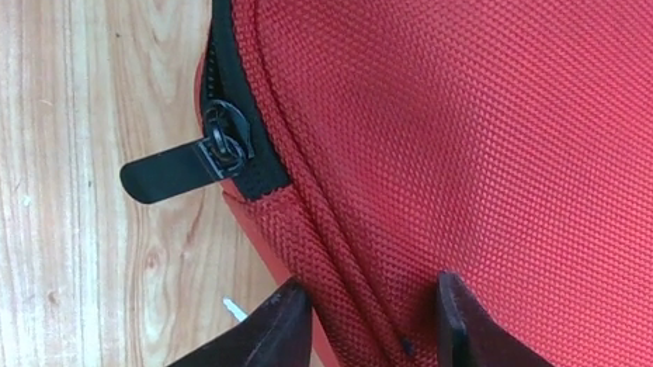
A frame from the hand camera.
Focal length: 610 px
Question: What is the current distance between the fingertips and the black zip slider at pixel (202, 162)?
A. 0.12 metres
B. 0.19 metres
C. 0.08 metres
D. 0.05 metres
Answer: D.

